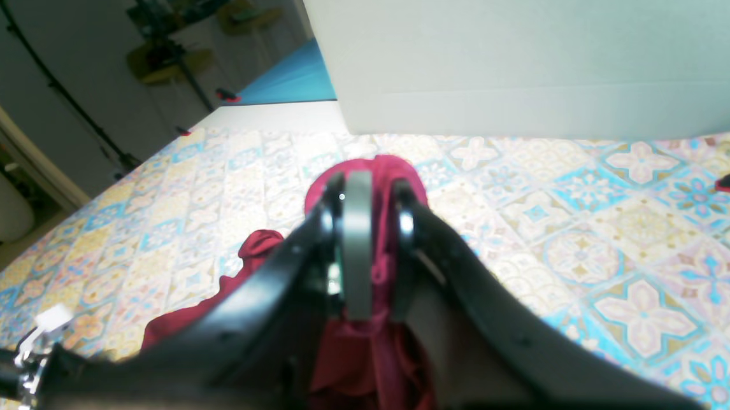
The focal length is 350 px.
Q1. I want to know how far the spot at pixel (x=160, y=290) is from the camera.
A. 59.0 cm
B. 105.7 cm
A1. A. 59.0 cm

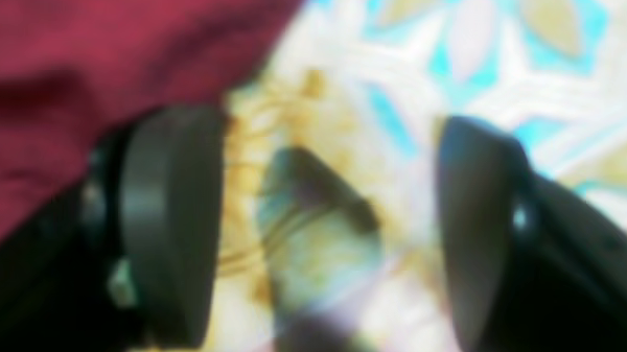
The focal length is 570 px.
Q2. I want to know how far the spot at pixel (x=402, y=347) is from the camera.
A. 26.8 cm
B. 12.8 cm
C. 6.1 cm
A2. B. 12.8 cm

